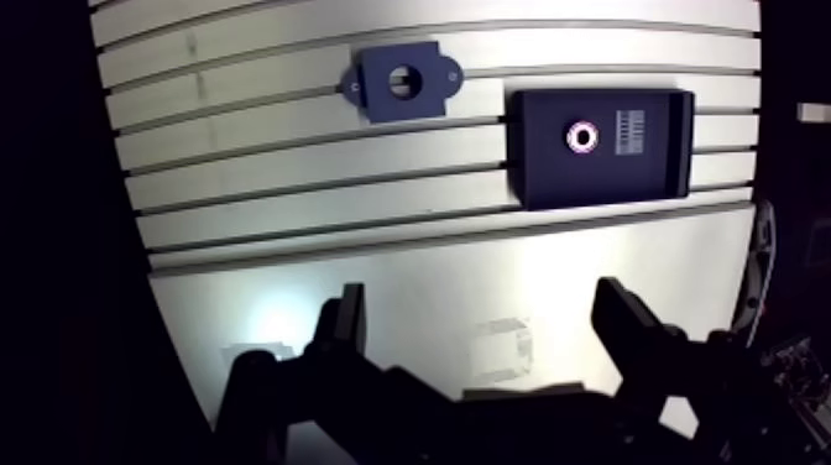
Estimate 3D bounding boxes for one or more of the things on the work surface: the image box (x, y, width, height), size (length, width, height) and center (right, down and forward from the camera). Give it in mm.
- blue plate with hole: [341, 42, 123, 82]; [118, 74, 27]; [-12, -148, 449] mm

